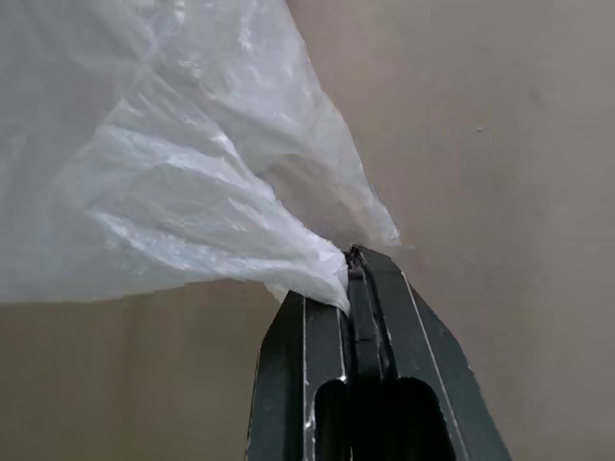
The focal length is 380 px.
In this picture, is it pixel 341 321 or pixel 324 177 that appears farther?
pixel 324 177

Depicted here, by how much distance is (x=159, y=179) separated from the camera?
76mm

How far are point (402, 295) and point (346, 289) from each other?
10 millimetres

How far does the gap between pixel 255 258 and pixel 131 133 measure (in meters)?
0.040

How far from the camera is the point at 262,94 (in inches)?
3.72

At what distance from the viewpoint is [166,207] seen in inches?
2.98

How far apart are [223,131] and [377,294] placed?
0.168 ft

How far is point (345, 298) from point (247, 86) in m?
0.058

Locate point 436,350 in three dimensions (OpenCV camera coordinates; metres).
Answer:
(0.022, 0.019, 0.062)

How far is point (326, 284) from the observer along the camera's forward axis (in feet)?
0.228

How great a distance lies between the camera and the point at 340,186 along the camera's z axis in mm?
99

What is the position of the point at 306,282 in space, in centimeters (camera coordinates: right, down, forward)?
(0.0, 0.9, 7.0)

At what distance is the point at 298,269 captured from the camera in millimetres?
71

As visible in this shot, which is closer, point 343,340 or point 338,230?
point 343,340

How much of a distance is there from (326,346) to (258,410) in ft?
0.046

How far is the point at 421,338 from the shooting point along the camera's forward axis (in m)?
0.064

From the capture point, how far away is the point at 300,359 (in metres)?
0.059

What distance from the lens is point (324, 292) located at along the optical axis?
6.9 cm

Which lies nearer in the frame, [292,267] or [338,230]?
[292,267]

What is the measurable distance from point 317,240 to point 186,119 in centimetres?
4.1

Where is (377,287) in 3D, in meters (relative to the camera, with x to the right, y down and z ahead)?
(0.014, 0.011, 0.072)
